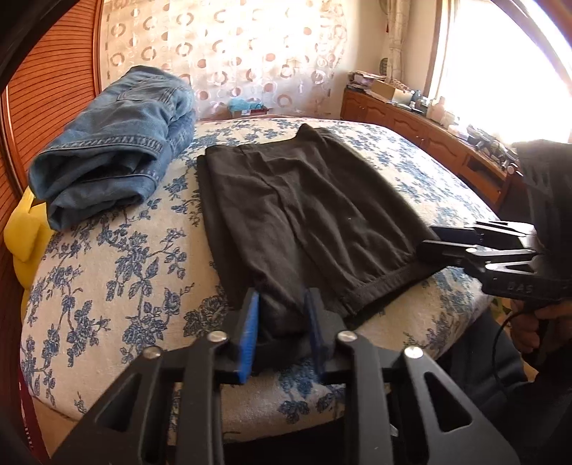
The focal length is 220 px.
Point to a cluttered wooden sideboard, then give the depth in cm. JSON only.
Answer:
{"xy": [447, 143], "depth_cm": 104.2}

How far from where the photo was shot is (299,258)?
0.498 feet

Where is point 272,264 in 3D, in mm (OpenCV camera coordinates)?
(-8, 17, 141)

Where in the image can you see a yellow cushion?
(25, 236)

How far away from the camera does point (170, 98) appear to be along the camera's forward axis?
7.74 inches

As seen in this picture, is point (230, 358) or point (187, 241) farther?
point (187, 241)

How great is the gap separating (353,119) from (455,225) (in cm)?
210.5

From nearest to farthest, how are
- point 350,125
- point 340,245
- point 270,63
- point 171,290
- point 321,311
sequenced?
1. point 321,311
2. point 171,290
3. point 340,245
4. point 350,125
5. point 270,63

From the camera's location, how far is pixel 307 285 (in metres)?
0.136

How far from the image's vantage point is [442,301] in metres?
0.144

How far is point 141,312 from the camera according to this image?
119mm

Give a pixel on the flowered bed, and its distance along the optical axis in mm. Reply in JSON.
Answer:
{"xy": [107, 268], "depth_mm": 137}

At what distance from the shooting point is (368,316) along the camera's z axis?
0.443ft

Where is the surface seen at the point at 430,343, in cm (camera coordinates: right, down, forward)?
(10.5, 7.6, 11.9)

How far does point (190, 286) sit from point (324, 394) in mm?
110

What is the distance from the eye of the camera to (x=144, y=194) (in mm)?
177

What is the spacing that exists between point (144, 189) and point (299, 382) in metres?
0.203

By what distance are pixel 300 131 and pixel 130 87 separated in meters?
0.281

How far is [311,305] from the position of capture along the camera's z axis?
0.330ft

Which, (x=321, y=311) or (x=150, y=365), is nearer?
(x=150, y=365)
